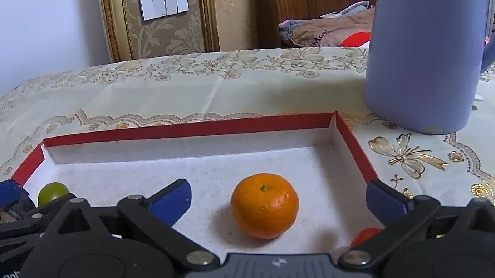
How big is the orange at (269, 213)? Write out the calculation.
Real span ≈ 4.2 cm
Edge pixels: (245, 177), (283, 233)
Apparent span = √((283 - 245)² + (233 - 177)²) = 68 px
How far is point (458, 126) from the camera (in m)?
0.26
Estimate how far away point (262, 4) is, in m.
1.09
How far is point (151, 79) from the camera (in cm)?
42.1
